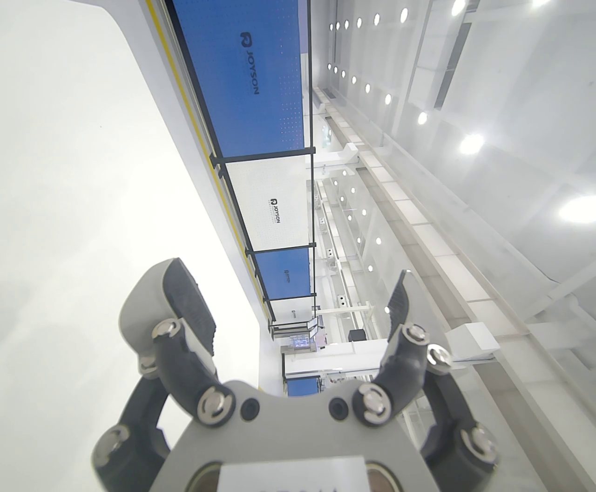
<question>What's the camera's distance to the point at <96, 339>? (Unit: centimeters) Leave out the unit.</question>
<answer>21.3</answer>
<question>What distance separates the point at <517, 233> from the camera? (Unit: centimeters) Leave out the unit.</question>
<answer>290.0</answer>
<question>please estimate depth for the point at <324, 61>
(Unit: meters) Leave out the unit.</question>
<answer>8.093</answer>
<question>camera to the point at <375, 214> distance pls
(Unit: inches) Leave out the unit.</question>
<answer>239.9</answer>
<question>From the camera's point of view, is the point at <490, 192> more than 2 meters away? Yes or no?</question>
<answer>yes</answer>
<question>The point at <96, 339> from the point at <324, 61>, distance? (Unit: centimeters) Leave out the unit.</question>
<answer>1116.7</answer>
